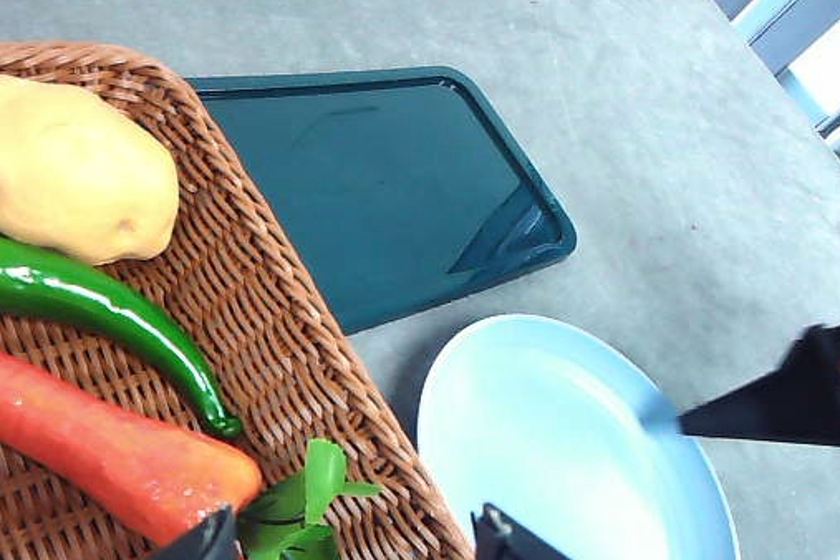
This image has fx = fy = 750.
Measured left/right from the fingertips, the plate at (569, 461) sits eleven centimetres right.
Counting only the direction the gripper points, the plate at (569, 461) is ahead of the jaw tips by twenty-five centimetres.
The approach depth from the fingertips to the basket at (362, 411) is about fourteen centimetres.
